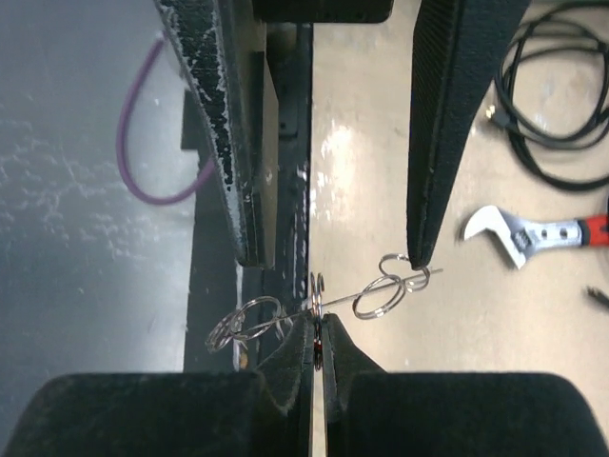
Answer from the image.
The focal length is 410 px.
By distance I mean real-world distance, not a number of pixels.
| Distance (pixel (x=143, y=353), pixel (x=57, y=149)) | 22 cm |
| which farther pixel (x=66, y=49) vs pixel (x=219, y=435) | pixel (x=66, y=49) |
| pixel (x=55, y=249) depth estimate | 40 cm |
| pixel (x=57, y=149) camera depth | 42 cm |
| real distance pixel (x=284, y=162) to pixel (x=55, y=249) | 23 cm |
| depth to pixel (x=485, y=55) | 8 cm |
